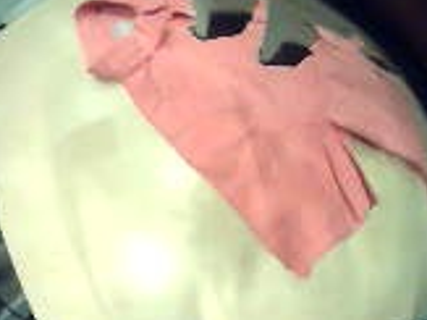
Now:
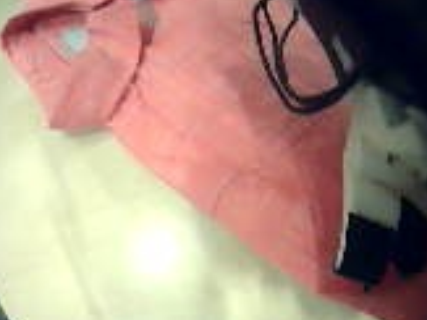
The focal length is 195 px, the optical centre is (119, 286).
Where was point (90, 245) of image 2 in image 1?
[127, 253]
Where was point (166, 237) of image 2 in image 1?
[183, 252]
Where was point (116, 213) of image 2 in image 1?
[151, 233]
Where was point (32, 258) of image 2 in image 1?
[72, 258]
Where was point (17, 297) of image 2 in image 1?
[47, 290]
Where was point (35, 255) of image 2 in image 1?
[75, 256]
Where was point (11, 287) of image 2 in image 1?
[43, 281]
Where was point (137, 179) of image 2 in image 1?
[169, 213]
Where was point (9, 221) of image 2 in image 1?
[54, 226]
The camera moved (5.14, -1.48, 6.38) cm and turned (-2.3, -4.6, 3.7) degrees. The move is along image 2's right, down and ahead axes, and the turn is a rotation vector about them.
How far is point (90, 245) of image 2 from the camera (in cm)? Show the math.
In image 1: (127, 253)
Lens distortion: small
Without the rotation = (127, 253) rotated by (2.3, 4.6, -3.7) degrees = (140, 244)
Shift in x = 140 - 90 = 50 px
Pixels from centre = 140 - 119 = 21 px
Depth = (focal length · move right - pixels from centre · move ahead) / shift = (195 · 5.14 - 21 · 6.38) / 50 = (1002.3 - 133.98) / 50 = 868.32 / 50 = 17.4 cm
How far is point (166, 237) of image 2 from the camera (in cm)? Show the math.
In image 1: (183, 252)
Lens distortion: small
Without the rotation = (183, 252) rotated by (2.3, 4.6, -3.7) degrees = (199, 238)
Shift in x = 199 - 166 = 33 px
Pixels from centre = 199 - 119 = 80 px
Depth = (focal length · move right - pixels from centre · move ahead) / shift = (195 · 5.14 - 80 · 6.38) / 33 = (1002.3 - 510.4) / 33 = 491.9 / 33 = 14.9 cm
